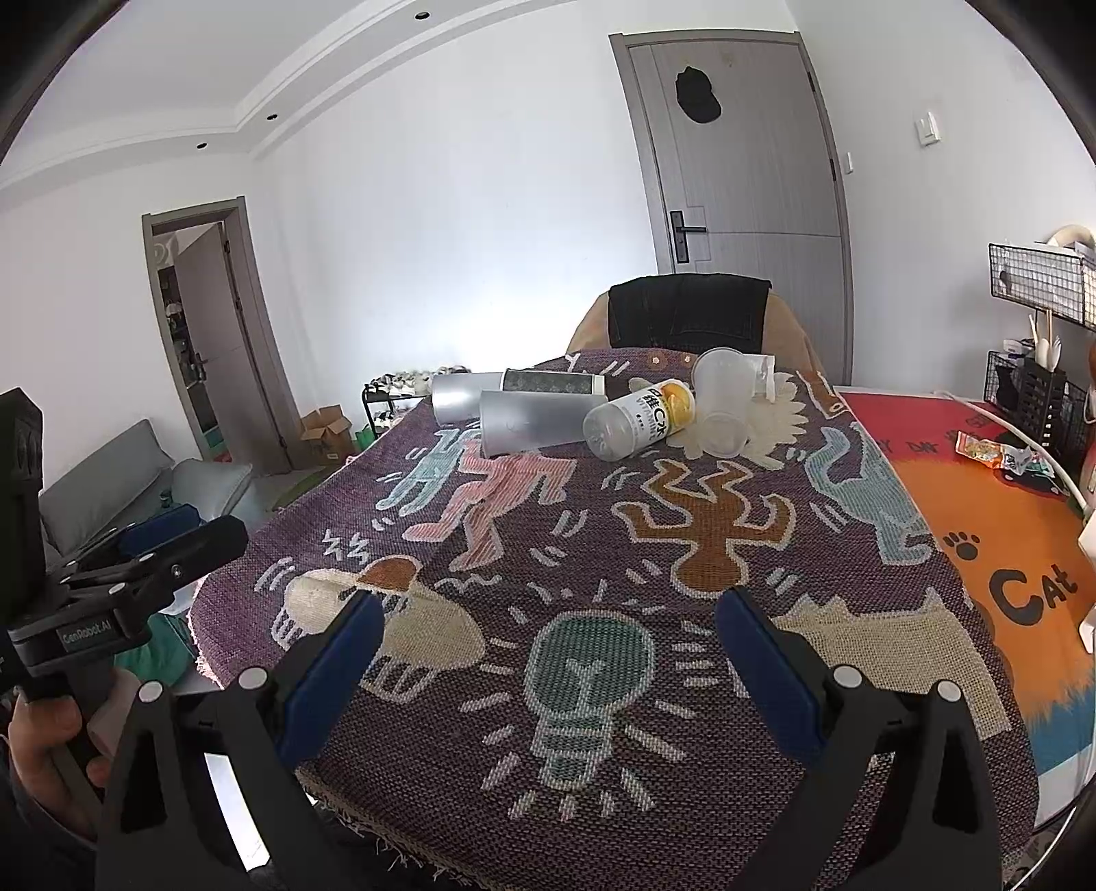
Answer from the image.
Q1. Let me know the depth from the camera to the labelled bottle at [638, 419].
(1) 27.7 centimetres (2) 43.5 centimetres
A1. (2) 43.5 centimetres

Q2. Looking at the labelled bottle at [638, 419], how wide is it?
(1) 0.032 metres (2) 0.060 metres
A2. (2) 0.060 metres

